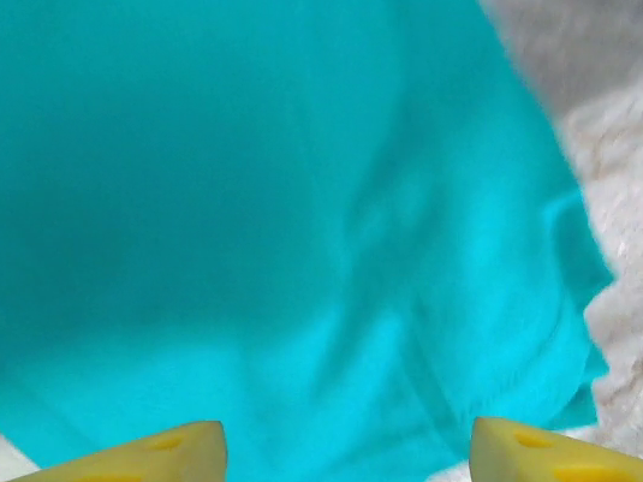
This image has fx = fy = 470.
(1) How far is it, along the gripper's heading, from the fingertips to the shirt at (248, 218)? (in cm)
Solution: Around 8.2 centimeters forward.
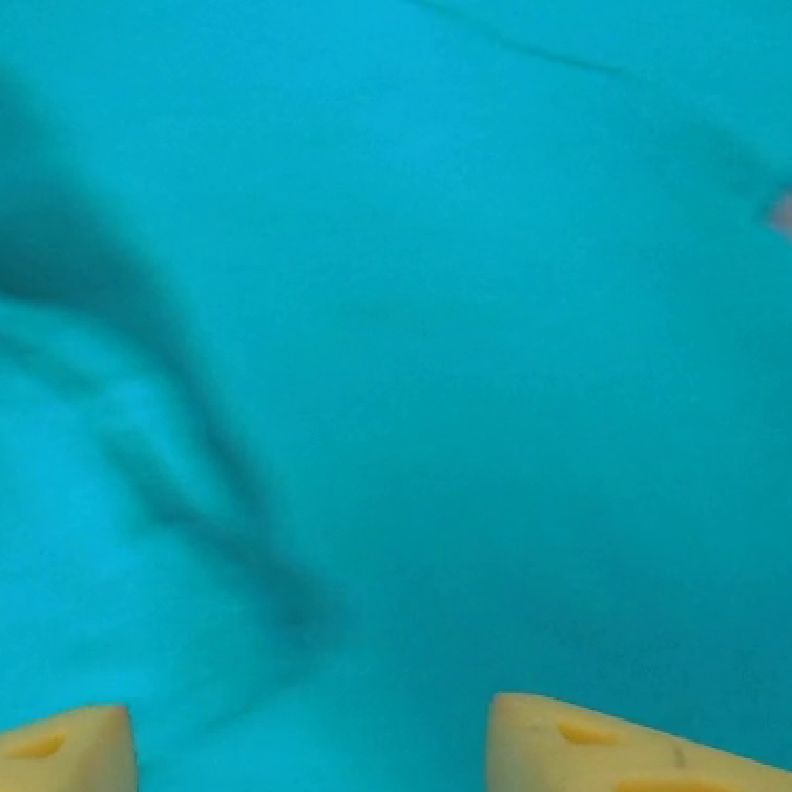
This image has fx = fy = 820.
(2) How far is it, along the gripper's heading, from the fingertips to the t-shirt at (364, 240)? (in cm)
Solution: Around 11.0 centimeters forward.
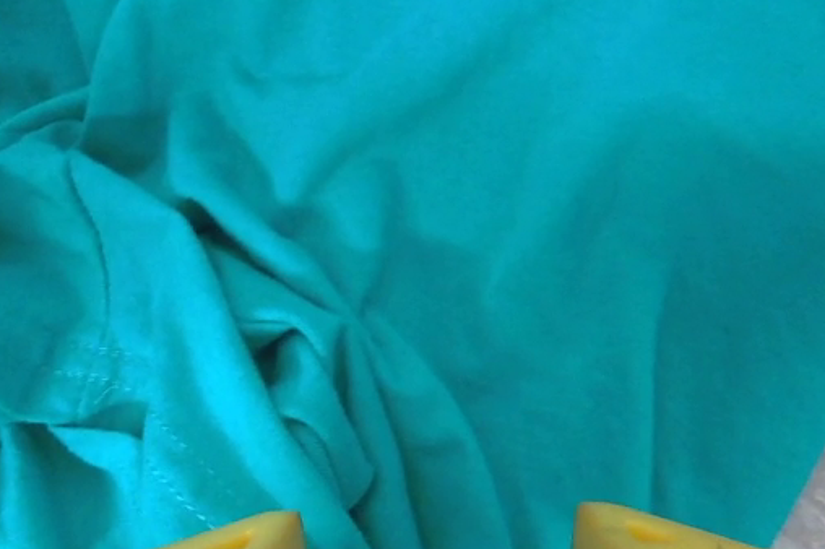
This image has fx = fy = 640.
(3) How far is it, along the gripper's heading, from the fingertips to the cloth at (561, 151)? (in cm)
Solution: Around 5.8 centimeters forward.
